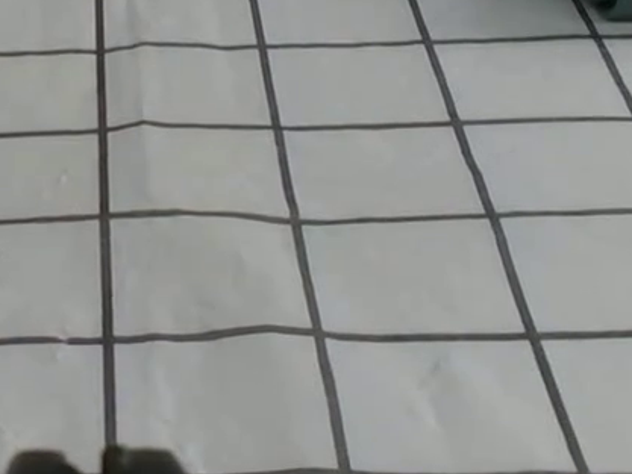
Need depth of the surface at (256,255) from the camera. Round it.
34 cm.

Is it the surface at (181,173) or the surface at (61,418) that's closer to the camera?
The surface at (61,418).

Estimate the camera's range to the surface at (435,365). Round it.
32 cm.

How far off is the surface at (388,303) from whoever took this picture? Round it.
33 cm.

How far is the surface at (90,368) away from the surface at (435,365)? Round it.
8 cm.

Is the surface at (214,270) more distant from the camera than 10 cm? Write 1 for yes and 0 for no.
1

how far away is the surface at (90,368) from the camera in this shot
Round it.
31 cm.

